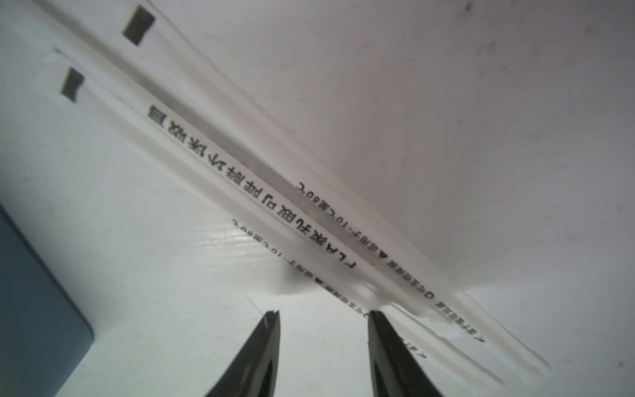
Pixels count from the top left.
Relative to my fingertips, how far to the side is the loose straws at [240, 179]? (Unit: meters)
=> left by 0.030m
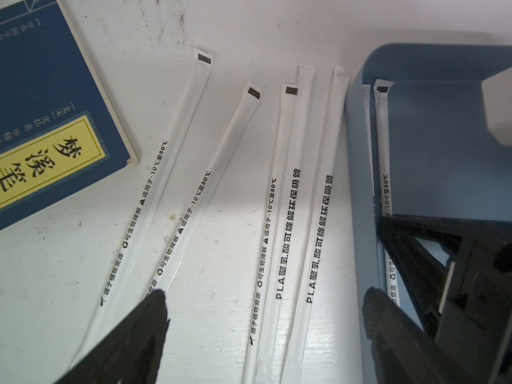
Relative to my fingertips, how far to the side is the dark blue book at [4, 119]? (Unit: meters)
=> left by 0.176m
